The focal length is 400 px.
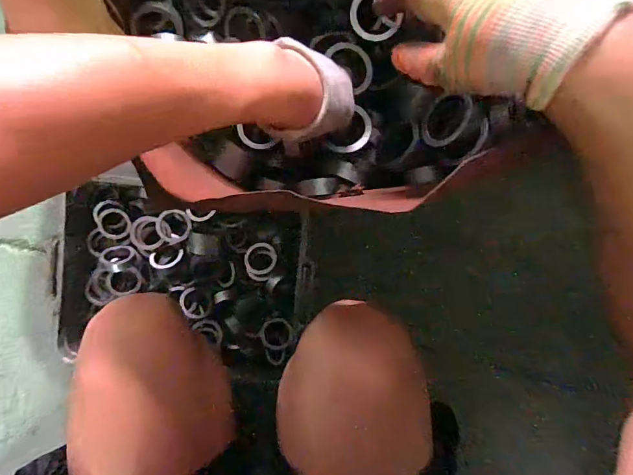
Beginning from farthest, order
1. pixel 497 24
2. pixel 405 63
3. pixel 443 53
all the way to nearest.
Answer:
1. pixel 405 63
2. pixel 443 53
3. pixel 497 24

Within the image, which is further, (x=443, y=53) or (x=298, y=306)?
(x=298, y=306)

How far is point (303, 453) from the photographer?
15.32 inches

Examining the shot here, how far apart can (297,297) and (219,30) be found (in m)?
0.39

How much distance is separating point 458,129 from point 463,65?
12.0 centimetres

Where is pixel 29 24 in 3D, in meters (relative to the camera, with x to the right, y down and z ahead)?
(-0.199, -0.147, 0.273)

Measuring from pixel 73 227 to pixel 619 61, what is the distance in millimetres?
716

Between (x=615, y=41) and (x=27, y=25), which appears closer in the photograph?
(x=615, y=41)

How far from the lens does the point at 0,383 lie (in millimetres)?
741

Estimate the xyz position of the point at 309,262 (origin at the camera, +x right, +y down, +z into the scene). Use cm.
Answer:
(-1.1, 3.9, 63.1)

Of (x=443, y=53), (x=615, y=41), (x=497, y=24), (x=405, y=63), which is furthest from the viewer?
(x=405, y=63)

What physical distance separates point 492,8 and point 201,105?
0.556 ft

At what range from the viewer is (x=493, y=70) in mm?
218

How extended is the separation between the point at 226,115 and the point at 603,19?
202mm

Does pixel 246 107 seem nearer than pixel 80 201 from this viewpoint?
Yes

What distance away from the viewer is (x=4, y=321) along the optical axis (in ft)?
2.47

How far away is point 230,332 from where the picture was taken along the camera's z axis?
26.29 inches

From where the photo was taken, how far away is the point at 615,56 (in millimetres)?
188

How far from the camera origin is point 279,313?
25.99 inches

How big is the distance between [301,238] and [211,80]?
40.4 cm

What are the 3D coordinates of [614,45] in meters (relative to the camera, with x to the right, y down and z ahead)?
(0.138, -0.089, 0.187)

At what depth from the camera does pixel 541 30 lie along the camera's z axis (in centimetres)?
19.7

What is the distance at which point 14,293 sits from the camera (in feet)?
2.48
